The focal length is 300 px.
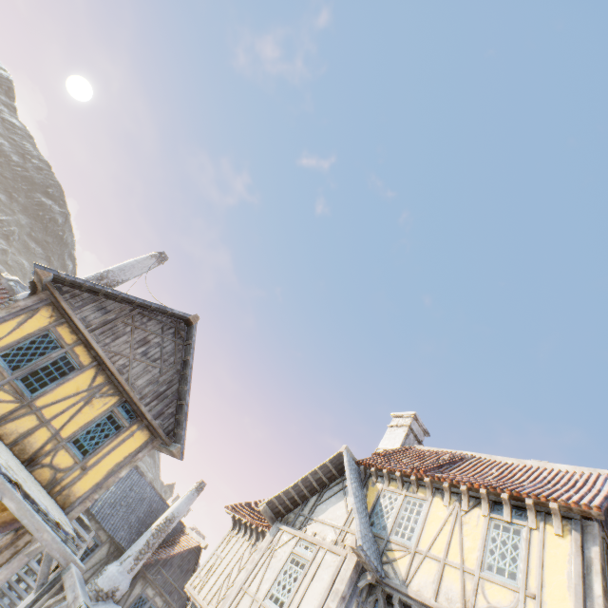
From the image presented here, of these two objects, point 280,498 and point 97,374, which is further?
point 280,498

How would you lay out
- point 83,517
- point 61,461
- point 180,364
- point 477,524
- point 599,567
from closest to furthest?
point 599,567 < point 477,524 < point 61,461 < point 180,364 < point 83,517

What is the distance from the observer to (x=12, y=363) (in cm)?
826

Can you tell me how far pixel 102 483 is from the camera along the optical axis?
891 cm

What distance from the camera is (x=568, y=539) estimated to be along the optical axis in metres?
6.72

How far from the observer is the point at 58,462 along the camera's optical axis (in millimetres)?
8422

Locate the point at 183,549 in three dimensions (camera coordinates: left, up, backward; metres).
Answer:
(7.39, -15.10, -18.69)

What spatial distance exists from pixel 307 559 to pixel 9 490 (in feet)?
25.0

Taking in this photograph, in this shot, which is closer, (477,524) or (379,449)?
(477,524)

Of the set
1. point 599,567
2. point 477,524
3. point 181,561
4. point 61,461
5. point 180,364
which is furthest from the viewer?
point 181,561

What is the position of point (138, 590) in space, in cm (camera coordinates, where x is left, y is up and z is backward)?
(936, -1618, -1717)

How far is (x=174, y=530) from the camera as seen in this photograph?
20.9 m

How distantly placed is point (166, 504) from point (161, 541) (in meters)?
2.13

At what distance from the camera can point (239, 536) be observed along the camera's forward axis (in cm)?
1331

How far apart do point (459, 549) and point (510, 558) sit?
110 cm

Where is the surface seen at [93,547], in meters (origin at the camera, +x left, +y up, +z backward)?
(11.64, -13.48, -16.81)

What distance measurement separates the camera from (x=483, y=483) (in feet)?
28.0

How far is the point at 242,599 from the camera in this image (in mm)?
9023

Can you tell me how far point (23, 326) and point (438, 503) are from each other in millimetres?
12931

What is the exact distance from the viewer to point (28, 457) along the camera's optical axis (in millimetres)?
8055

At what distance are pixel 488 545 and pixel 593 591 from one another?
1.86 meters

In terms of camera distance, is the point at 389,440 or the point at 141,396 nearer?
the point at 141,396

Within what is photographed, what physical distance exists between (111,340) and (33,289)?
8.70 ft
